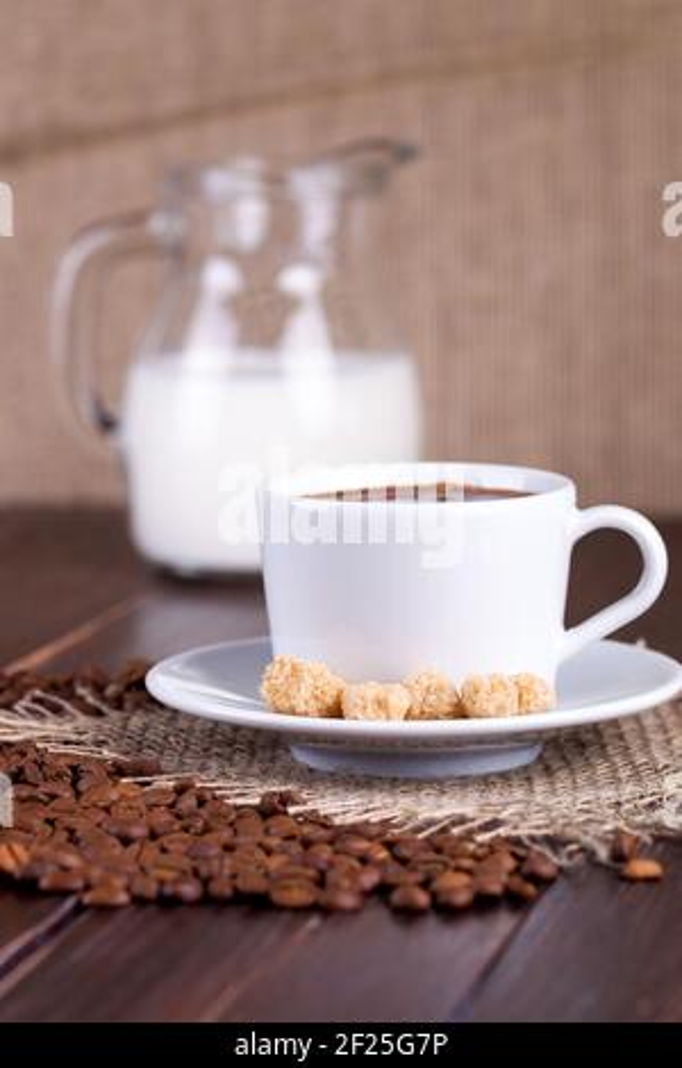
How much distance separates the camera from the white ceramic coffee cup at 439,573 (m)? Format: JSON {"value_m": 0.829}
how far away is the glass pitcher at 244,348 from the surface at 260,462
Answer in m. Format: JSON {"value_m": 0.043}
Which is farther out, the surface at 194,151 or the glass pitcher at 244,348? Format: JSON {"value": "surface at 194,151"}
Find the depth of the pitcher handle at 87,305. Answer in m. Format: JSON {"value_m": 1.240}
Let me know the depth of the white cream in pitcher at 248,437. Answer in m. Format: JSON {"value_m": 1.143}
Not the pixel distance, the real one: how far is the brown sugar cube at 301,687 from the white cream in pitcher at 248,437 (m)? Format: JSON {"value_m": 0.335}
Which is further into the scene, the dark coffee in cup at 423,494 or the surface at 680,96? Format: JSON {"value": "surface at 680,96"}
